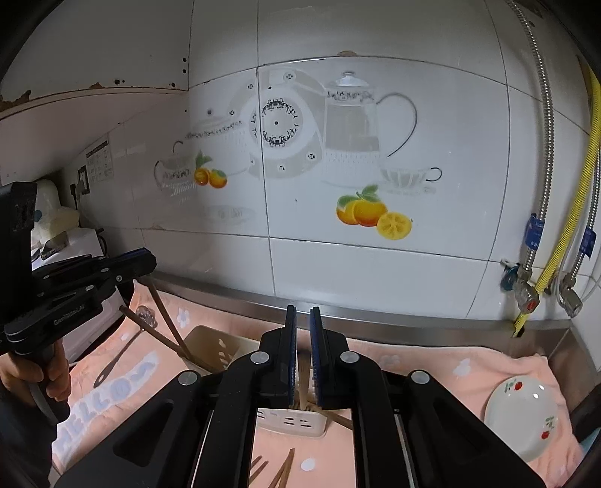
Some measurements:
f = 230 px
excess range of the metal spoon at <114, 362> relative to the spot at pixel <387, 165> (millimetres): 102
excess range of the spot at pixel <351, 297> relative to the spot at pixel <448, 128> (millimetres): 147
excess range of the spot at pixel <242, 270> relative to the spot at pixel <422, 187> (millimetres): 144
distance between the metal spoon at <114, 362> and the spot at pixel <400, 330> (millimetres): 576
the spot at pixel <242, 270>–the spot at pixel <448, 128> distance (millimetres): 372
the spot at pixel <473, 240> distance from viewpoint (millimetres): 245
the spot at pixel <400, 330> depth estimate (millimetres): 317
